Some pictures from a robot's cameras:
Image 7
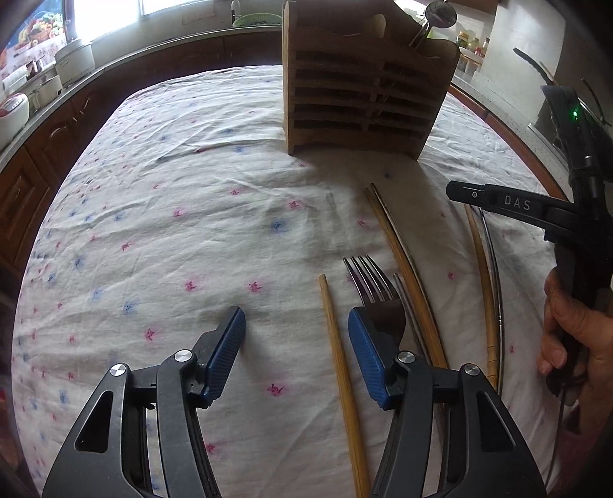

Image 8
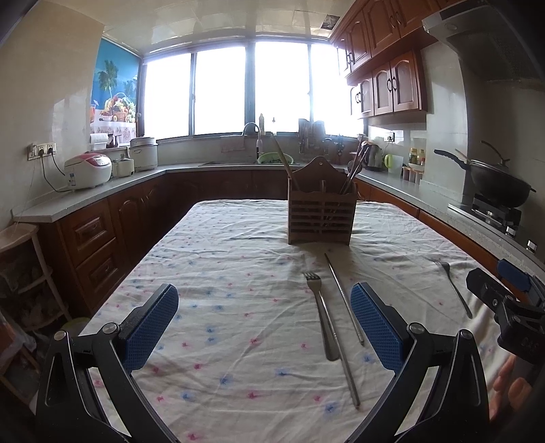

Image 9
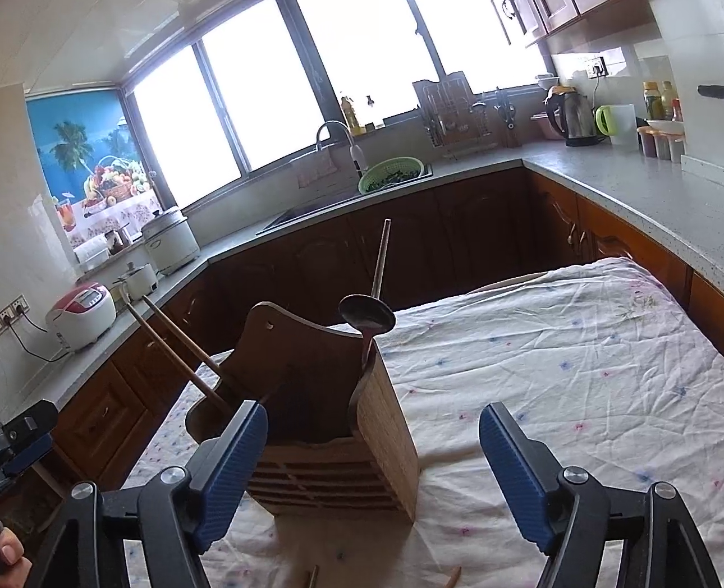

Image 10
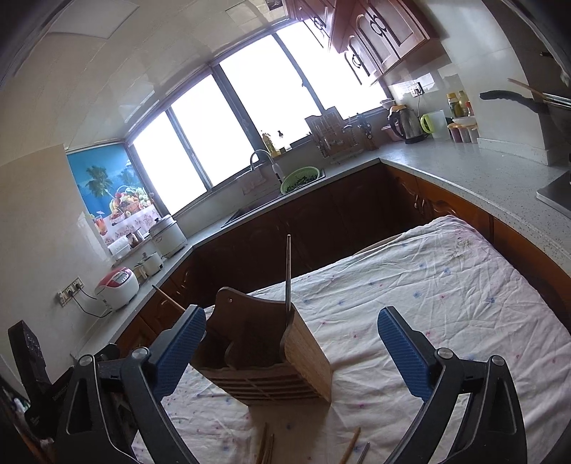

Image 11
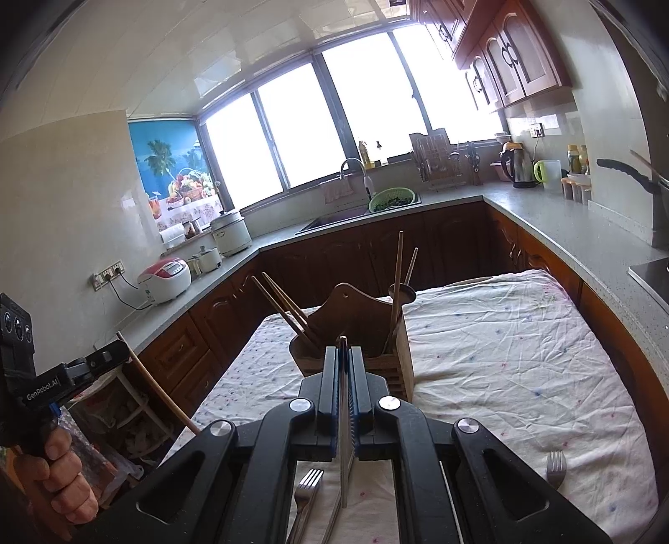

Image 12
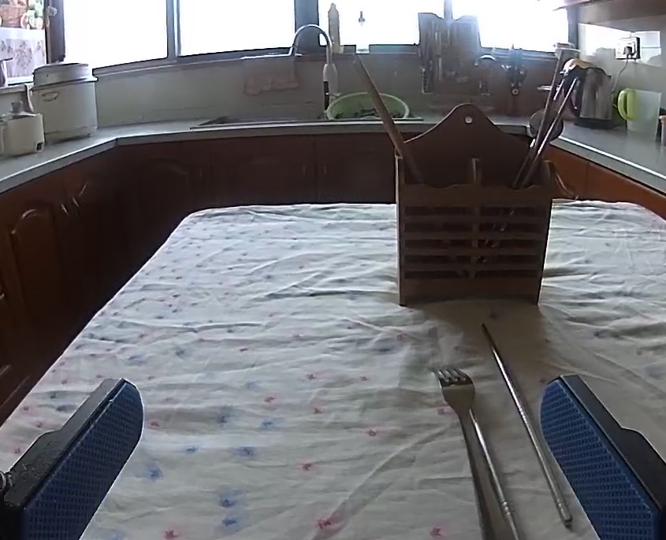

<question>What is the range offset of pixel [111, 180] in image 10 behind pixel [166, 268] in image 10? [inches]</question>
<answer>9.2</answer>
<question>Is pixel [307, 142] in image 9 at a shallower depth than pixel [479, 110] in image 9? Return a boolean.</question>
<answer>false</answer>
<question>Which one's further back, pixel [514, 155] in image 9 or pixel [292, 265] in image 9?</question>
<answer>pixel [292, 265] in image 9</answer>
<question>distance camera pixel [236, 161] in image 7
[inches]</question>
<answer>7.5</answer>
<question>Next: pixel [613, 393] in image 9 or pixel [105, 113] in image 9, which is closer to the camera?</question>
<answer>pixel [613, 393] in image 9</answer>
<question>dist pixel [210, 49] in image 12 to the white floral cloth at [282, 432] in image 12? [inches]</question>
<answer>88.5</answer>
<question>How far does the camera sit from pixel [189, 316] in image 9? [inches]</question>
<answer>52.6</answer>
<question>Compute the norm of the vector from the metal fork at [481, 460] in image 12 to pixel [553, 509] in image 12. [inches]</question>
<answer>2.2</answer>
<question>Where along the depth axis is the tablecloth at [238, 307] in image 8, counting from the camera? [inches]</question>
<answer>10.6</answer>
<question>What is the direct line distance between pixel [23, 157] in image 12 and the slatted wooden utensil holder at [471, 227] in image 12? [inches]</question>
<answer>55.2</answer>
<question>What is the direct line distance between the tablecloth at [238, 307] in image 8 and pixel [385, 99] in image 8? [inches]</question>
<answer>65.4</answer>
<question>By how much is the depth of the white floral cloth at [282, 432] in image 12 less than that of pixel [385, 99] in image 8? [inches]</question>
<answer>34.0</answer>
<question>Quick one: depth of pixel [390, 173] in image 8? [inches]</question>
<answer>55.6</answer>
